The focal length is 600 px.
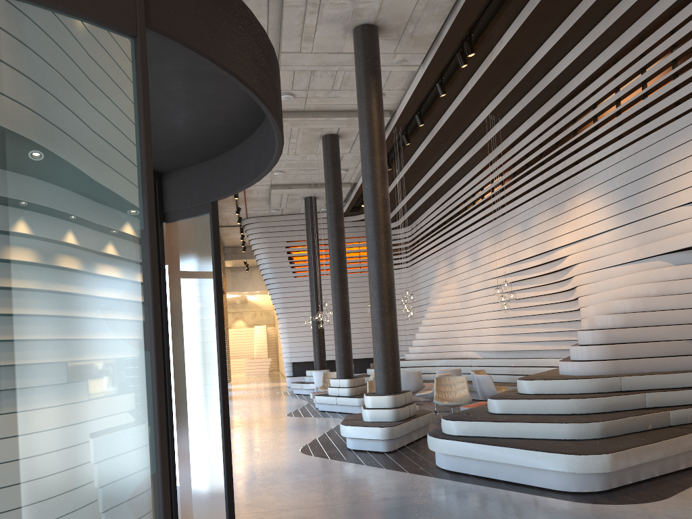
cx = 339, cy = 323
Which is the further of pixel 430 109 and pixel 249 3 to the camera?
pixel 430 109

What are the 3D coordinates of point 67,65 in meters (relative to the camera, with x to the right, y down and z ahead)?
(-0.73, -0.69, 1.59)

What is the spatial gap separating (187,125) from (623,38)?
717 cm

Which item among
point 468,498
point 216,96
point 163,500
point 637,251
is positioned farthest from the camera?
point 637,251

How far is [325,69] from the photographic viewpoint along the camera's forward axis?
988 cm

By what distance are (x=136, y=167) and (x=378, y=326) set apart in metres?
6.80

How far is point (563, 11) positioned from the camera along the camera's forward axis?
26.5 ft

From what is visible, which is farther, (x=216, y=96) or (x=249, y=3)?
(x=249, y=3)

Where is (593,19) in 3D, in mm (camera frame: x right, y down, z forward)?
(3418, -4082, 7999)

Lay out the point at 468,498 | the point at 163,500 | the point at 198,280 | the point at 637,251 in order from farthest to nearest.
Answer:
the point at 637,251 > the point at 468,498 > the point at 198,280 > the point at 163,500

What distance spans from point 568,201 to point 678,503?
6.15 metres

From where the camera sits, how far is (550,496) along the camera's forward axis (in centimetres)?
528

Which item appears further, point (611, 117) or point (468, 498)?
point (611, 117)

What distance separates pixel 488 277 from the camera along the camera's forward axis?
1338cm

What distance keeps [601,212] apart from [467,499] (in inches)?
219

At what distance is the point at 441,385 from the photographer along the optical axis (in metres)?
10.6

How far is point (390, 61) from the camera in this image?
971cm

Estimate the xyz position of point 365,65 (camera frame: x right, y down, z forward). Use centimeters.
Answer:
(38, -369, 851)

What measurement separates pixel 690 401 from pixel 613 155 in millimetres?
3827

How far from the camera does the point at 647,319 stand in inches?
280

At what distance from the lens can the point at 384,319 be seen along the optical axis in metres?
8.38

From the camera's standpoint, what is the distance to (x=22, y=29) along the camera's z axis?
4.99 ft

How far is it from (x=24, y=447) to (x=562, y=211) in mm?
9928
